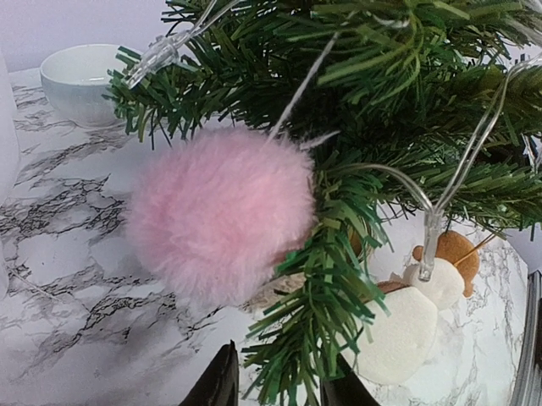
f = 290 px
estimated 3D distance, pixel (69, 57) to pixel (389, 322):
39.1 centimetres
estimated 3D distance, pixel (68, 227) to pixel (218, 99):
16.2 centimetres
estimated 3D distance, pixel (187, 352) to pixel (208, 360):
1.4 centimetres
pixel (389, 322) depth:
18.1 centimetres
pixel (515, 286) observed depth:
35.7 centimetres
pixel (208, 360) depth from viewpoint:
15.3 centimetres
